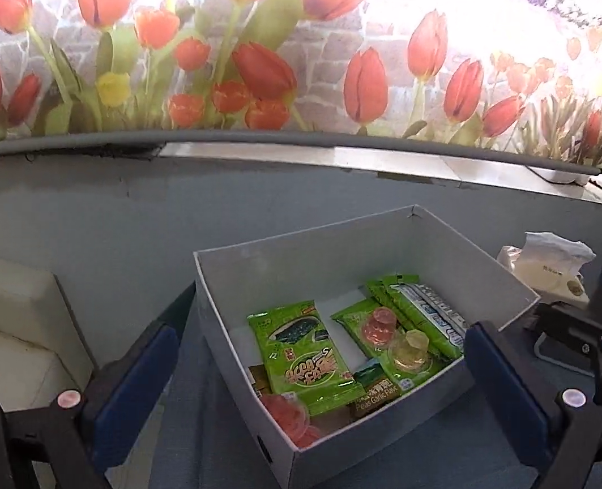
Prompt: how far the pink jelly cup at [379, 323] from the red jelly cup at [292, 417]
(Unit: cm)
Response: 15.0 cm

Prompt: Estimate the distance from the camera to the pink jelly cup at [379, 323]. (Unit: cm)
Response: 36.9 cm

Prompt: For my depth test, please say which of the red jelly cup at [292, 417] and the green snack bag at [302, 357] is the farther object.
Response: the green snack bag

Prompt: camera to the yellow jelly cup at [412, 351] distance pls
(Unit: cm)
Response: 33.9 cm

Prompt: Need depth of the small dark packet at [374, 389] from the camera. (Unit: cm)
Response: 30.7 cm

Prompt: How far away does the spot at pixel [118, 8] sit from the point where this was shot in cm?
Response: 31.6 cm

